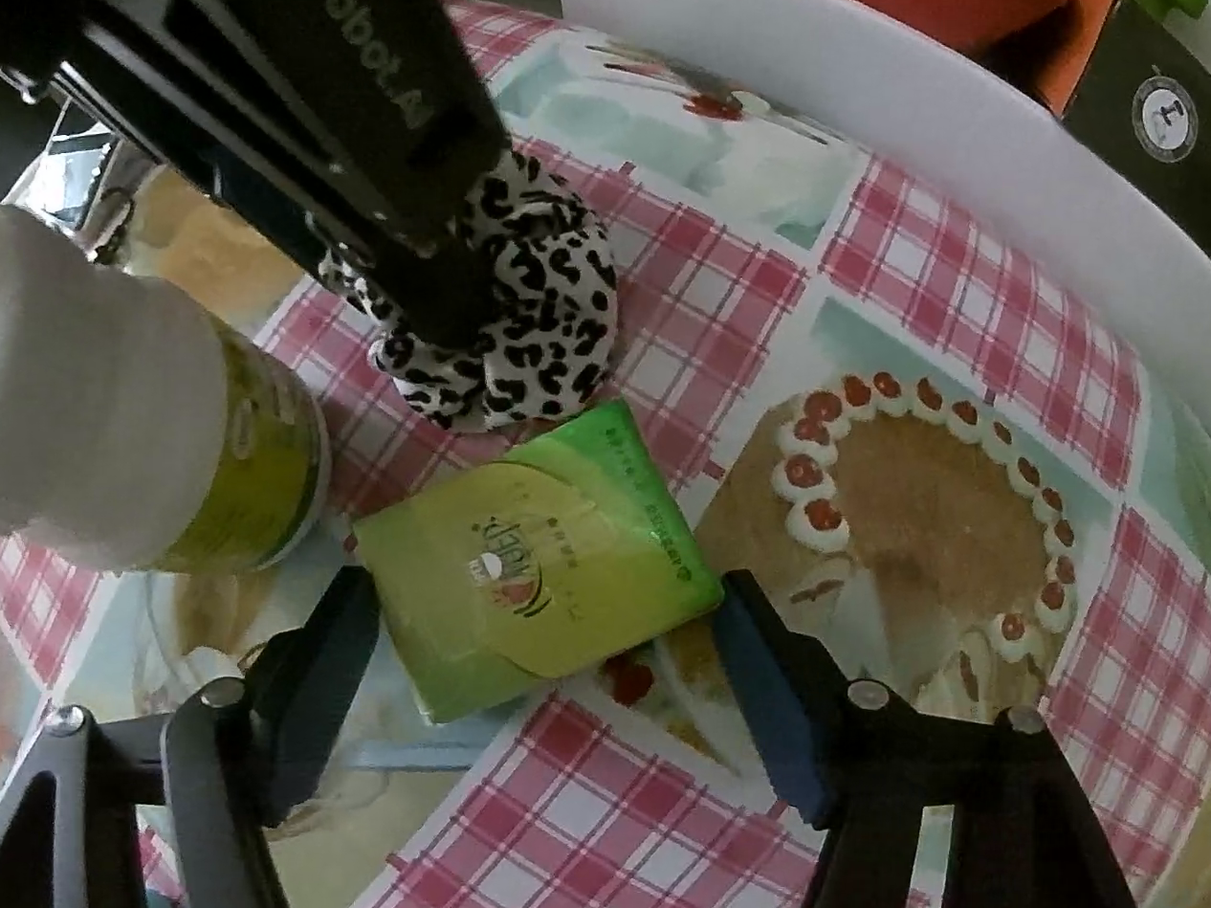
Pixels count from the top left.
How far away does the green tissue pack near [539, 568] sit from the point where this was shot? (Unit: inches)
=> The depth is 4.2 in.
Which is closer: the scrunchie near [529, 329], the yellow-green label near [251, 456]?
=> Should be the yellow-green label.
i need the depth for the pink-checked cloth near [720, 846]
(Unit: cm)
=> Approximately 10.3 cm.
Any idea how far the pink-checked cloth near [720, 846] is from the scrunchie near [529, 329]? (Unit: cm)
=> I'd say 12.6 cm.
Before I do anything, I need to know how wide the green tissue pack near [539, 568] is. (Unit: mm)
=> About 61 mm across.
